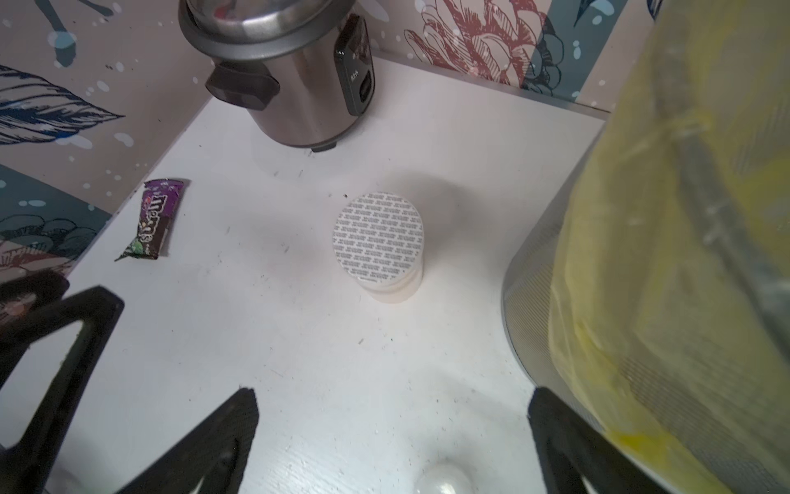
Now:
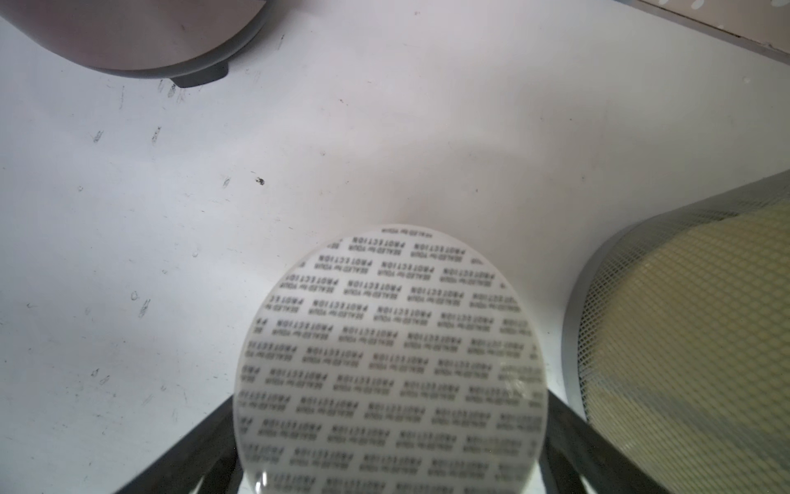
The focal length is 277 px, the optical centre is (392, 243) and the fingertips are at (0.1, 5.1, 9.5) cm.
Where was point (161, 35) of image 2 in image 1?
[316, 131]
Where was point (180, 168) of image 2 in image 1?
[309, 188]
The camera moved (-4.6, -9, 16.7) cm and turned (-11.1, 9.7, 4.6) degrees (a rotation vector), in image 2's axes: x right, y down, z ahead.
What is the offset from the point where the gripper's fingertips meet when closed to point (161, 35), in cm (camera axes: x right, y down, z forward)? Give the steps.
Same point in image 1: (316, 131)
Lens distortion: small
With the camera's turn undone = (316, 131) rotated by (11.1, -9.7, -4.6) degrees = (238, 61)
Disparity in x = 238 - 161 = 77 px
Pixels from centre = 238 - 392 = -154 px
Depth = (focal length * move right - pixels from centre * move ahead) / disparity = (277 * (-4.6) - (-154) * 16.7) / 77 = (-1274.2 - (-2571.8)) / 77 = 1297.6 / 77 = 16.9 cm
Right of the camera: about -14.1 cm
Down from the camera: about -11.9 cm
From the fingertips = (right, down, depth) - fingertips = (-14.1, -11.9, 16.9) - (0.1, 5.1, 9.5) = (-14.2, -17.0, 7.4) cm
Between the fingers? no
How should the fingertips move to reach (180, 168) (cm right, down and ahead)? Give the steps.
Same point in image 1: (309, 188)
Lens distortion: small
With the camera's turn undone = (309, 188) rotated by (11.1, -9.7, -4.6) degrees = (240, 133)
Disparity in x = 240 - 180 = 60 px
Pixels from centre = 240 - 392 = -152 px
Depth = (focal length * move right - pixels from centre * move ahead) / disparity = (277 * (-4.6) - (-152) * 16.7) / 60 = (-1274.2 - (-2538.4)) / 60 = 1264.2 / 60 = 21.1 cm
Right of the camera: about -16.2 cm
Down from the camera: about -5.4 cm
From the fingertips = (right, down, depth) - fingertips = (-16.2, -5.4, 21.1) - (0.1, 5.1, 9.5) = (-16.3, -10.5, 11.6) cm
Between the fingers? no
